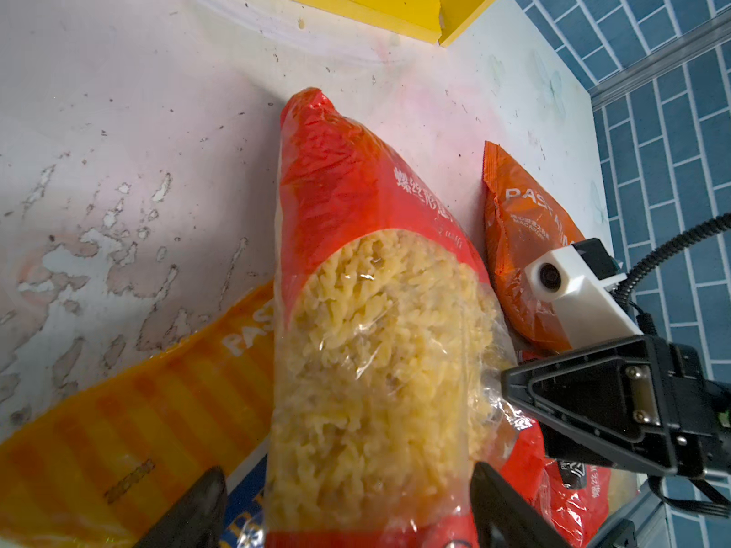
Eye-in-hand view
### Assuming grippers parked at each side edge of the image and the closer one picks things up, will the right gripper pick up the orange bag near (530, 225)?
Yes.

### Swinging the camera left or right: which one points it more away from the orange bag near (530, 225)?
Left.

